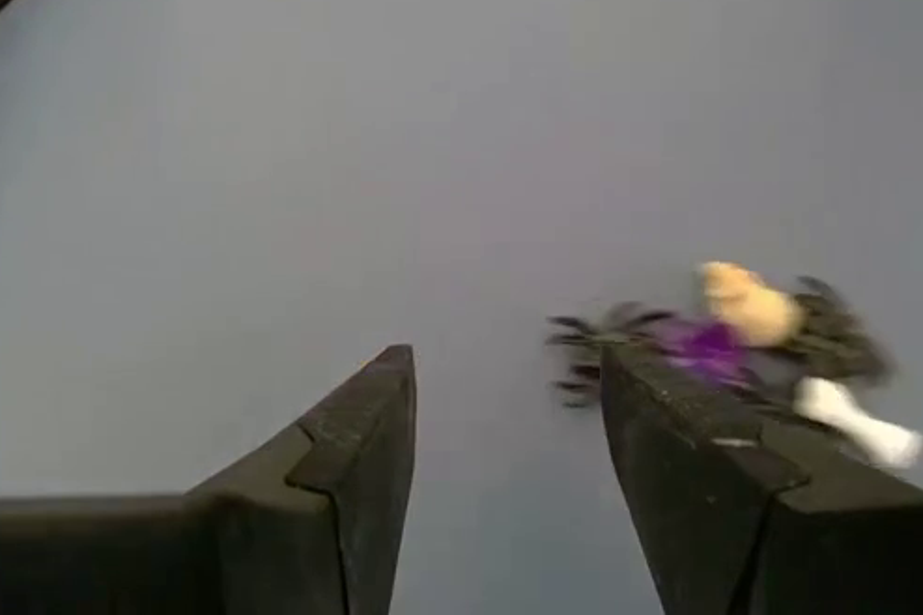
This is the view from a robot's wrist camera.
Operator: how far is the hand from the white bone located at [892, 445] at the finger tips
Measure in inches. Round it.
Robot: 4 in, roughly.
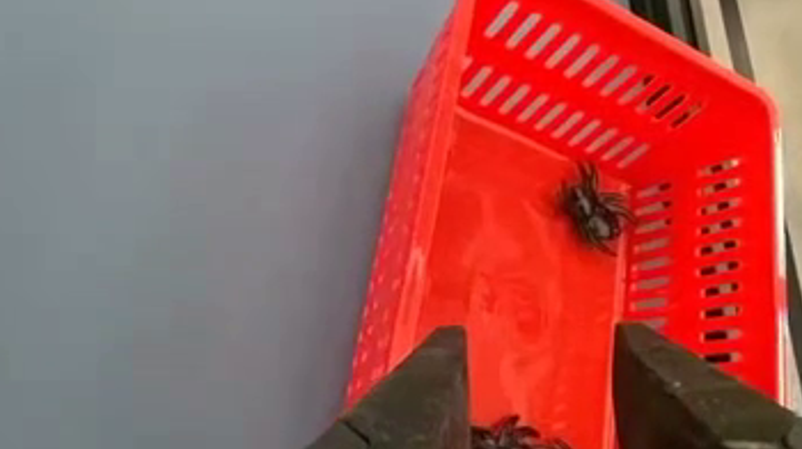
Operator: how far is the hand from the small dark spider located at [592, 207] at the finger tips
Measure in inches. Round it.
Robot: 6 in, roughly.
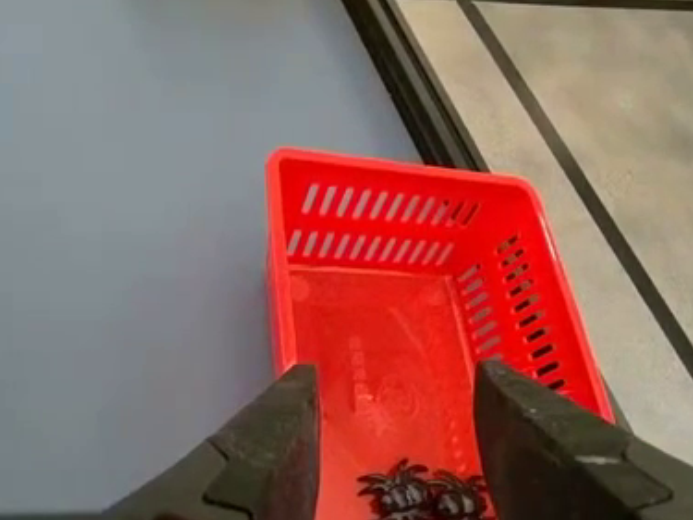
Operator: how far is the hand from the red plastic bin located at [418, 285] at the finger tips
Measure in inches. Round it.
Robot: 7 in, roughly.
